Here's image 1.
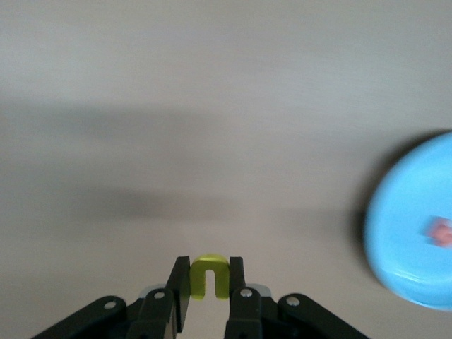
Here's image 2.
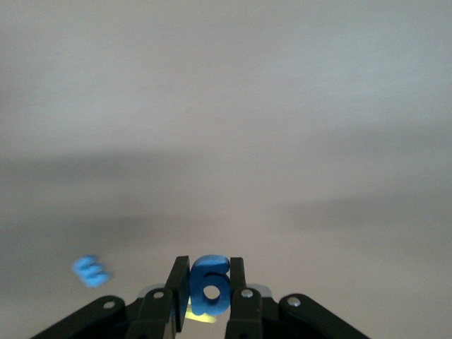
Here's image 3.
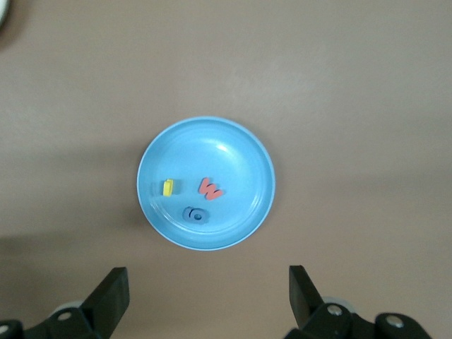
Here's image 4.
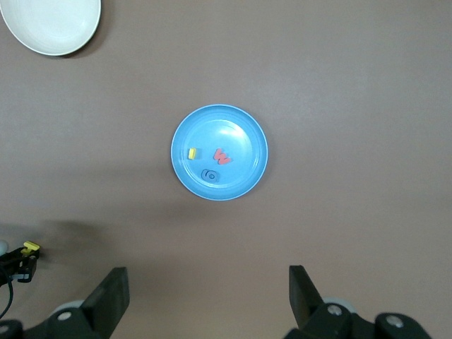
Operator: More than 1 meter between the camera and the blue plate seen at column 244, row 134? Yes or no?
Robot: No
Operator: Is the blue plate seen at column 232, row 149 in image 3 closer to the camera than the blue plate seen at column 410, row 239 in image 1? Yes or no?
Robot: No
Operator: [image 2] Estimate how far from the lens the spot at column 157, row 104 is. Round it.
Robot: 0.30 meters
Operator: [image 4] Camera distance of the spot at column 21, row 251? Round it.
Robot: 0.58 meters
